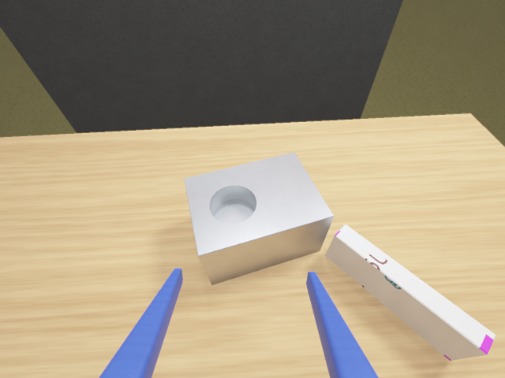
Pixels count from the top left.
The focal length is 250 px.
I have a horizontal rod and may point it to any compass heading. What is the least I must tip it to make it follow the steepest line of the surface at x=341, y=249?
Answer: 90°.
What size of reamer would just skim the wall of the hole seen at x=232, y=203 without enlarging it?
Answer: 3.9 centimeters.
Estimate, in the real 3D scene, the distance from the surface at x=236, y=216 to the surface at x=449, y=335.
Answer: 17.3 centimeters.
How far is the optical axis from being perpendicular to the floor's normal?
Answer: 51°.
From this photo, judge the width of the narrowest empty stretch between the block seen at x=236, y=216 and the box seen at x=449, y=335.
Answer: 0.6 centimeters.
